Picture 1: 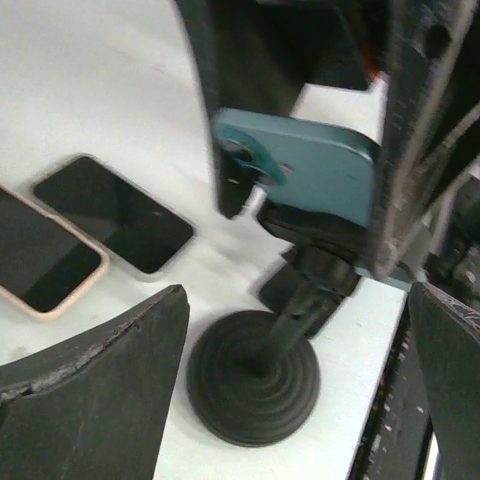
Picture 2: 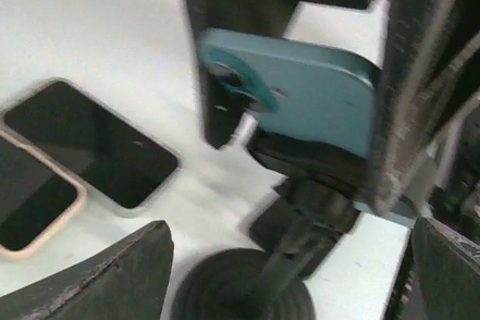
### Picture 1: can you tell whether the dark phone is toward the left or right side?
left

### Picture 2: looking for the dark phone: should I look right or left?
left

